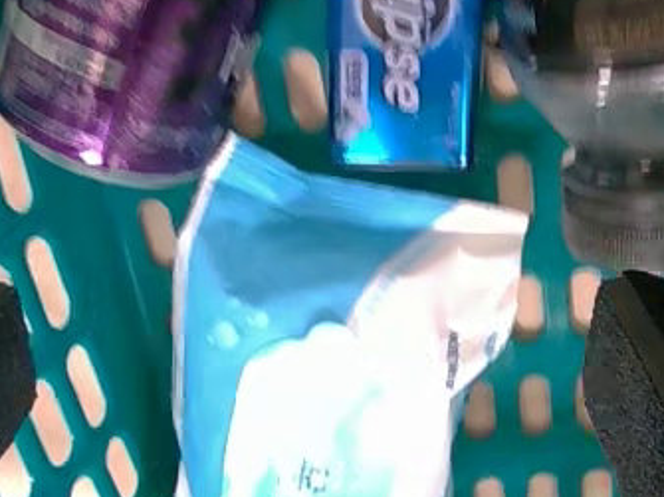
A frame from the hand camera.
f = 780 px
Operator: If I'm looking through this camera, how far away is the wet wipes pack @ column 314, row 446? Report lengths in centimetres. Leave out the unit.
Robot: 20.0
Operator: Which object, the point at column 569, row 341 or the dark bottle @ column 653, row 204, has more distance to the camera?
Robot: point at column 569, row 341
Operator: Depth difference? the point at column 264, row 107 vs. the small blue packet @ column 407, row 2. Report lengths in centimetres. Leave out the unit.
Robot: 3.7
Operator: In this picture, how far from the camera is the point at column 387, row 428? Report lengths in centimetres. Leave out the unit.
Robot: 19.6
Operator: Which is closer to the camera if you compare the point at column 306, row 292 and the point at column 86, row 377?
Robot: point at column 306, row 292
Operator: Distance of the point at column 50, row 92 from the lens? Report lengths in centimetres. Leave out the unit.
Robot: 16.9
